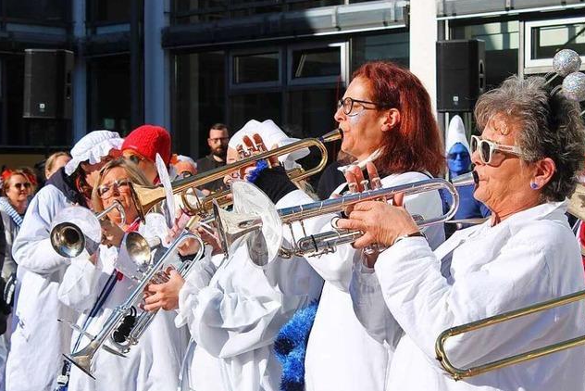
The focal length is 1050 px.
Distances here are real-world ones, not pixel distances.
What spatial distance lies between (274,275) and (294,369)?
1.08 ft

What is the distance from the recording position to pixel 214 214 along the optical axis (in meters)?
3.35

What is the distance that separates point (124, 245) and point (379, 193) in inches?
56.1

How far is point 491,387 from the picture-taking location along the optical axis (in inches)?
98.6

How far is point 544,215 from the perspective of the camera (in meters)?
2.60

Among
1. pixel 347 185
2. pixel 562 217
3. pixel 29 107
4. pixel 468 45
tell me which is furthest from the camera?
pixel 29 107

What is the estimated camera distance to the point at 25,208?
9.04 meters

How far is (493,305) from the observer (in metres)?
2.44

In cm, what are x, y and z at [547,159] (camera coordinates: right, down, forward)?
(64, -9, 265)

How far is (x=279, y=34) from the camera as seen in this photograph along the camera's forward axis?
44.1ft

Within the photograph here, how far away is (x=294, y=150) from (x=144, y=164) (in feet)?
4.40

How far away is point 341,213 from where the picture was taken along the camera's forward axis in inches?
117

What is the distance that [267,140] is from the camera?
4.24 metres

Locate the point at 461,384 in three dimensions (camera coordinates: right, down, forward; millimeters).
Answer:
(411, 459, 2560)

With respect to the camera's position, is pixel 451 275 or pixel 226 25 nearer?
pixel 451 275

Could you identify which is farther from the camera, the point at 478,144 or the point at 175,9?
the point at 175,9

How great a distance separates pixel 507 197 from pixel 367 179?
2.14ft

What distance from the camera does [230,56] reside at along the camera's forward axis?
14.2 m

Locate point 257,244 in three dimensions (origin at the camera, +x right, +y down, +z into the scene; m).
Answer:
(-0.10, 0.14, 2.98)

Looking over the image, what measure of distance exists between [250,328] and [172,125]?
457 inches

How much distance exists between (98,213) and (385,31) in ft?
28.0

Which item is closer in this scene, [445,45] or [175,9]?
[445,45]

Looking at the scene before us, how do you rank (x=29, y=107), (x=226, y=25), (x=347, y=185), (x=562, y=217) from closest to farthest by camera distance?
(x=562, y=217), (x=347, y=185), (x=29, y=107), (x=226, y=25)
